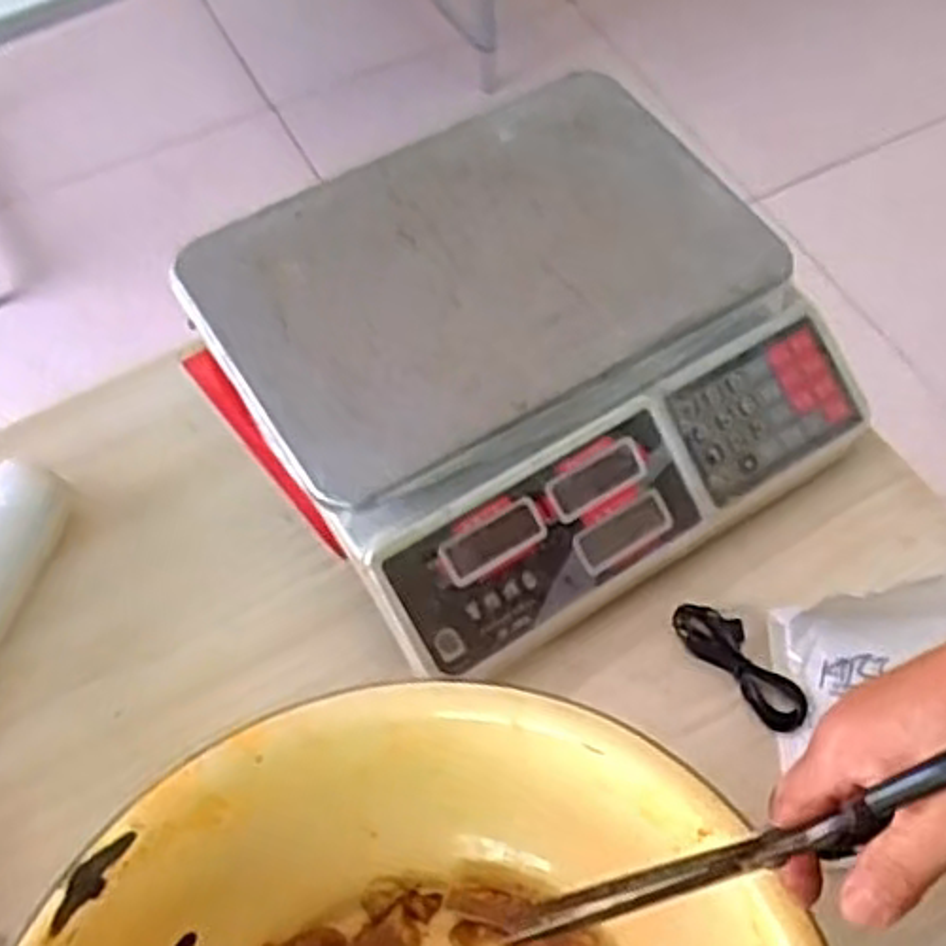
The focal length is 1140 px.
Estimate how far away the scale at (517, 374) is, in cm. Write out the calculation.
Opposite edges: (297, 487), (750, 206)
Physical size ≈ 32.8 cm
Size in pixels = √((750 - 297)² + (487 - 206)²) = 533 px
Distance from the camera = focal length · physical size / size in pixels = 1140 · 32.8 / 533 = 70.2 cm
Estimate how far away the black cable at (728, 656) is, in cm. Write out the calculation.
Opposite edges: (680, 604), (803, 724)
Physical size ≈ 9.9 cm
Size in pixels = √((803 - 680)² + (724 - 604)²) = 172 px
Distance from the camera = focal length · physical size / size in pixels = 1140 · 9.9 / 172 = 65.6 cm
